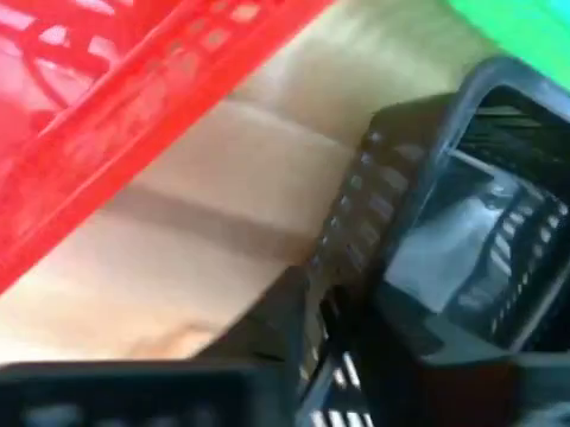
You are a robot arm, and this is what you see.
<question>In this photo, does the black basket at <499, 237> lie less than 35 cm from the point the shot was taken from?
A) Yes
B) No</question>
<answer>A)</answer>
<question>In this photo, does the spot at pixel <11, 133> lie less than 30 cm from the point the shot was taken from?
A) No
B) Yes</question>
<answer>B)</answer>
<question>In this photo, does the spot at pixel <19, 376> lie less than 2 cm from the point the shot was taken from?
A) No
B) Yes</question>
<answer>A)</answer>
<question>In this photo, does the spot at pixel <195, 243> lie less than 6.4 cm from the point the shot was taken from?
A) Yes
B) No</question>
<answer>B)</answer>
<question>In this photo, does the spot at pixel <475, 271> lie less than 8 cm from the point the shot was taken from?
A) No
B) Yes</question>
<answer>A)</answer>
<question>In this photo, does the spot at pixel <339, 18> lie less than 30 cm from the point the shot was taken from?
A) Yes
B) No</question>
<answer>A)</answer>
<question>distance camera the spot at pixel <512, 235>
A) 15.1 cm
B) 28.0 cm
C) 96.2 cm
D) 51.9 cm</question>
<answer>A)</answer>
